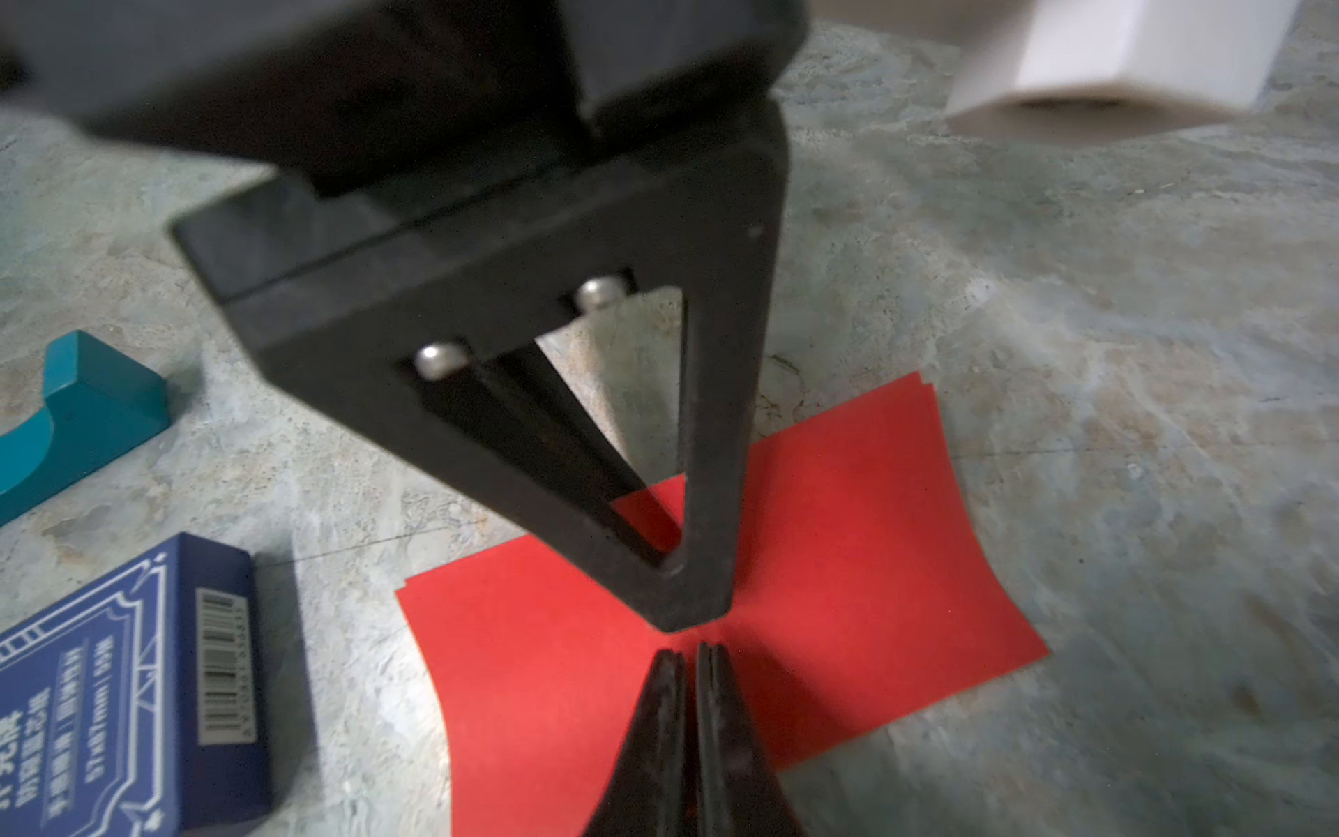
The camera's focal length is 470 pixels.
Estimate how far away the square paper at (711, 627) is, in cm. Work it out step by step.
Real size ~ 11.9 cm
Endpoints: (447, 735), (970, 522)
Size in the image = sqrt((970 - 447)**2 + (735 - 522)**2) = 565 px
Depth = focal length * real size / size in the image = 470 * 11.9 / 565 = 9.9 cm
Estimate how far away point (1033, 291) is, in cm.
13.5
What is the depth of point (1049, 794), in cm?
8.2
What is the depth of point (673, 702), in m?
0.081
